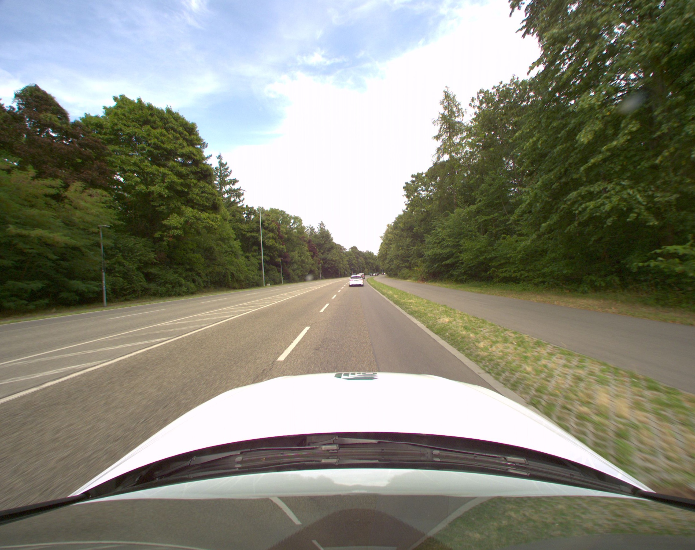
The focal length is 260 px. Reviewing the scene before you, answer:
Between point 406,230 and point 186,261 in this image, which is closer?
point 186,261

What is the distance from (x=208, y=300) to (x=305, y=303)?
27.7 ft

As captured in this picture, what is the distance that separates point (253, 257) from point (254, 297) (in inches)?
1031

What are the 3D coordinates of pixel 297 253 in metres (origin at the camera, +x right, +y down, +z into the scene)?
(-14.08, -5.10, 66.26)

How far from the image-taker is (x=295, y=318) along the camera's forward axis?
9.20 metres

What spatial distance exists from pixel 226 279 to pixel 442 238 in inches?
1035

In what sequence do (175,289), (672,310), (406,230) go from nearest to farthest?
(672,310) → (175,289) → (406,230)

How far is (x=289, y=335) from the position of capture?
21.7 feet

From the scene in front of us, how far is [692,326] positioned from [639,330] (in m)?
1.22

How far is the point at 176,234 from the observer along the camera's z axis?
2242cm

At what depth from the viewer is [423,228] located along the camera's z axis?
41.9m

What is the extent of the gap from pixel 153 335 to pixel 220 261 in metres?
28.7

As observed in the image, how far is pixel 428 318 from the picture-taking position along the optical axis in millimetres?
8434

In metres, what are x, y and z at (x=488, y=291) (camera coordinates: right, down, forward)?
(8.18, 1.09, 15.65)

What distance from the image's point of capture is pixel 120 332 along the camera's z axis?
7559mm

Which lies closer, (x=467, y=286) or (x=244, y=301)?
(x=244, y=301)

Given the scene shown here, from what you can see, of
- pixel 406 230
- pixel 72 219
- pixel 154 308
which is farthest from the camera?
pixel 406 230

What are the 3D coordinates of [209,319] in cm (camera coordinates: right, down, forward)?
(-515, 165, 938)

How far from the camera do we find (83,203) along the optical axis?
47.5 ft

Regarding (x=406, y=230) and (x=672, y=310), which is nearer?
(x=672, y=310)

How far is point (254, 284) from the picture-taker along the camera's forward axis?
41.4m

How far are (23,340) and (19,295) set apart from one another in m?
12.8

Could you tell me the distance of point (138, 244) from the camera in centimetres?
2291
